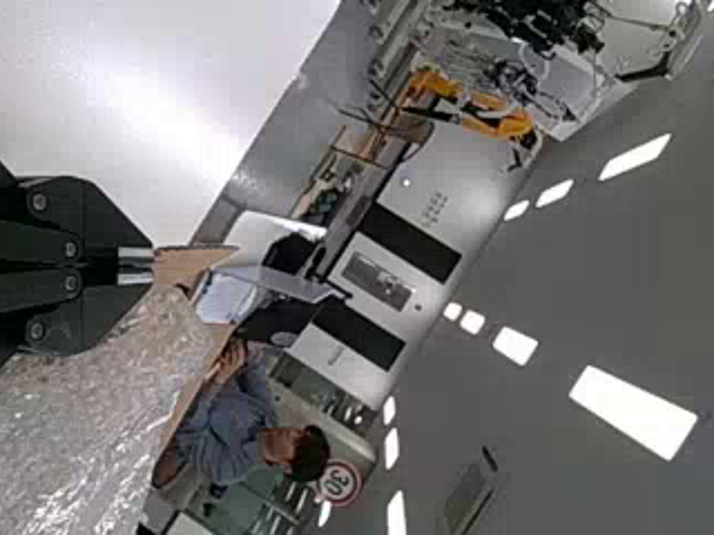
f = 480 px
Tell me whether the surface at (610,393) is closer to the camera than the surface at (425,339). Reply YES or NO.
YES
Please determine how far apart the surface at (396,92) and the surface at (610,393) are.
3.67 metres
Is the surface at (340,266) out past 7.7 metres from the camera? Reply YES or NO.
YES
